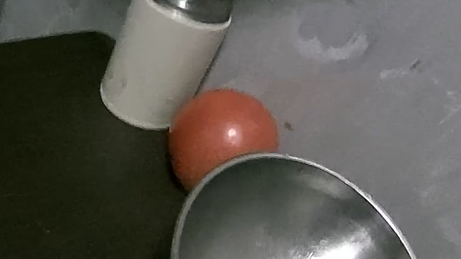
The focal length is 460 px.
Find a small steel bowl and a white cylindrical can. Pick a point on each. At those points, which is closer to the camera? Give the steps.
Small steel bowl: at (284, 227), depth ≈ 20.8 cm
White cylindrical can: at (179, 15), depth ≈ 27.3 cm
Comparison: 20.8 < 27.3
Closer to the camera: small steel bowl
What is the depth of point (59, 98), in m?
0.312
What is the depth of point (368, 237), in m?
0.208
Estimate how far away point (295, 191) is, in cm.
21.1
